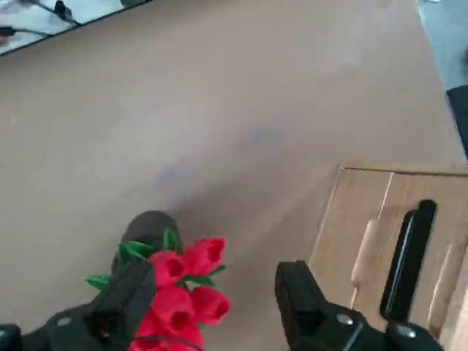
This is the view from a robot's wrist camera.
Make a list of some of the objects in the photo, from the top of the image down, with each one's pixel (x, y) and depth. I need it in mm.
- black vase: [149, 227], 425 mm
- red flower bouquet: [186, 300], 249 mm

